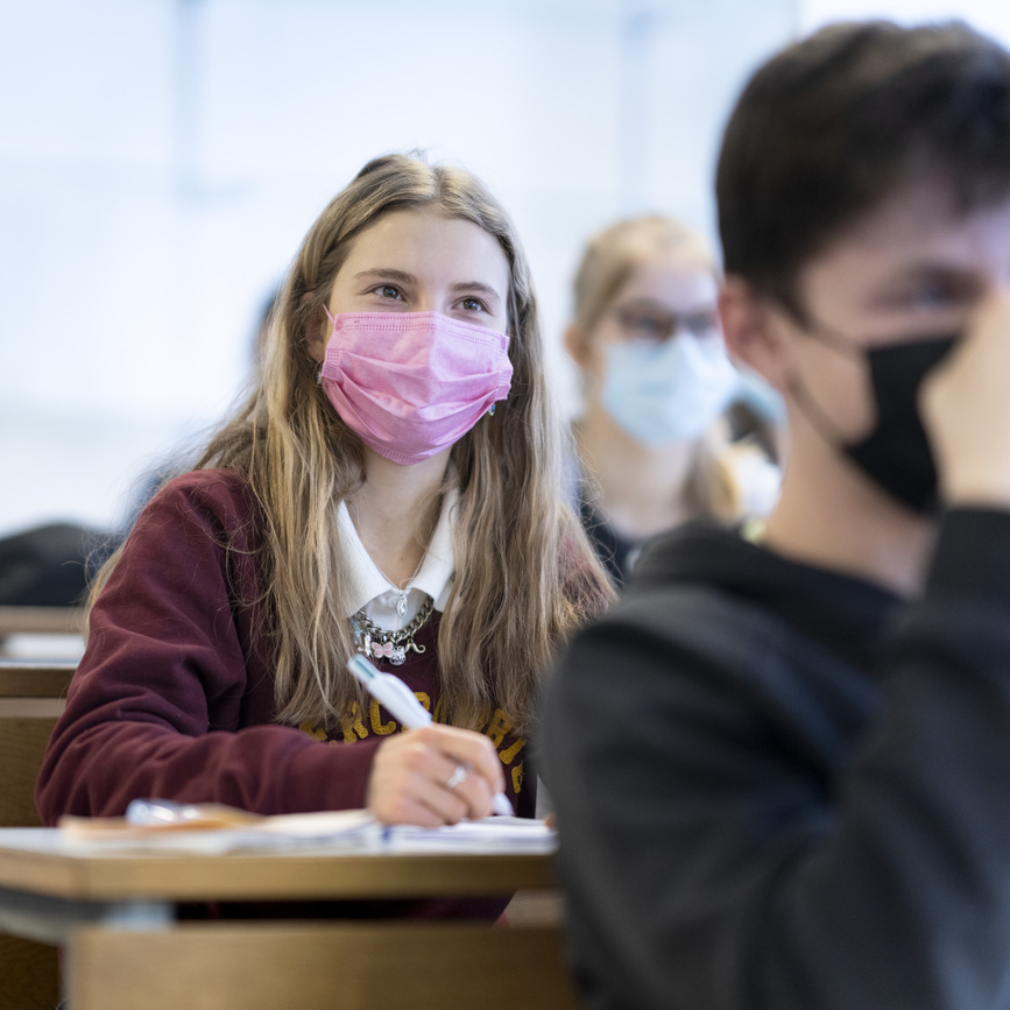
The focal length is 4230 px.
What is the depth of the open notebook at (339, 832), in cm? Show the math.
Endpoints: (60, 823), (556, 845)
True span ≈ 29.5 cm
Span in pixels = √((556 − 60)² + (845 − 823)²) = 496 px
Distance from the camera = focal length × true span ÷ span in pixels = 4230 × 29.5 ÷ 496 = 251.6 cm
